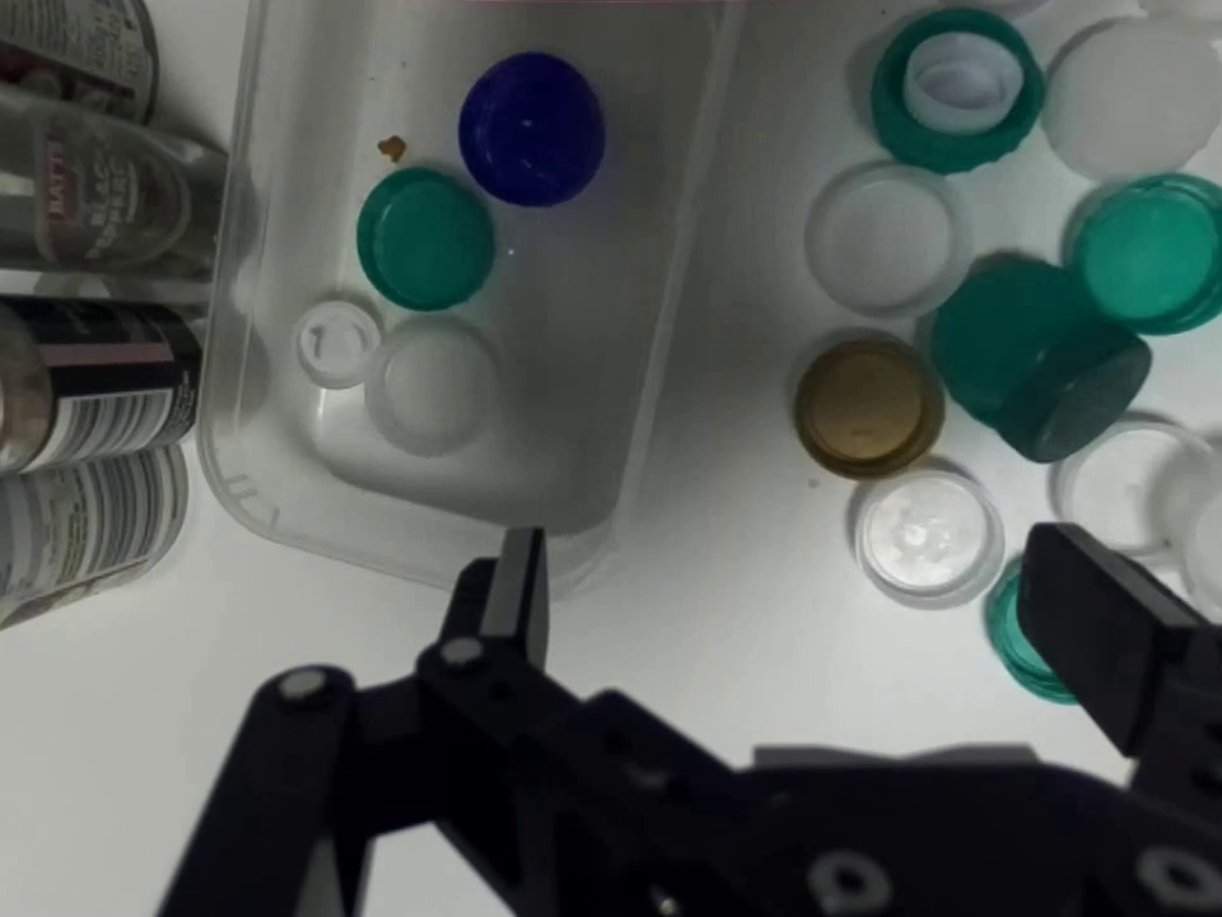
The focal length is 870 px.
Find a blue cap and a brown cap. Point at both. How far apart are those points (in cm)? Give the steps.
Blue cap: at (531, 127), depth ≈ 24.4 cm
Brown cap: at (870, 406), depth ≈ 24.3 cm
Offset across the image ≈ 12.3 cm
Depth offset = 24.4 - 24.3 = 0.1 cm
Distance = √(offset across the image² + depth offset²) = √(12.3² + 0.1²) = 12.3 cm
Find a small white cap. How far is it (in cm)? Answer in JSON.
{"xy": [337, 343], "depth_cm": 26.4}
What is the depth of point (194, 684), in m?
0.303
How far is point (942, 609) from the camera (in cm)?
24.9
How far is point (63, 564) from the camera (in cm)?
24.1
